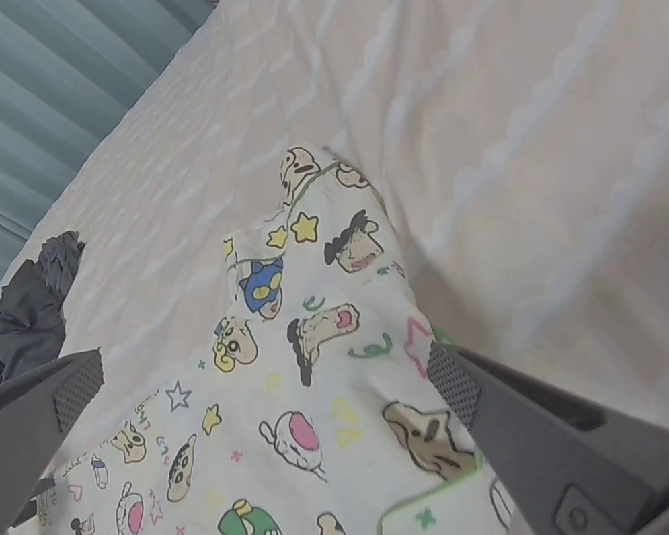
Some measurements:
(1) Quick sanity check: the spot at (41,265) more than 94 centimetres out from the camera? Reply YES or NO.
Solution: NO.
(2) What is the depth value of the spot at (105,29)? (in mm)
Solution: Approximately 920 millimetres.
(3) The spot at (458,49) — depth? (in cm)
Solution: Approximately 22.4 centimetres.
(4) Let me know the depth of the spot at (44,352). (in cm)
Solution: Approximately 45.5 centimetres.
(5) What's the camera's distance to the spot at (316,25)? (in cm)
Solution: Approximately 29.6 centimetres.
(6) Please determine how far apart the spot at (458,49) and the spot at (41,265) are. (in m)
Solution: Approximately 0.766 metres.
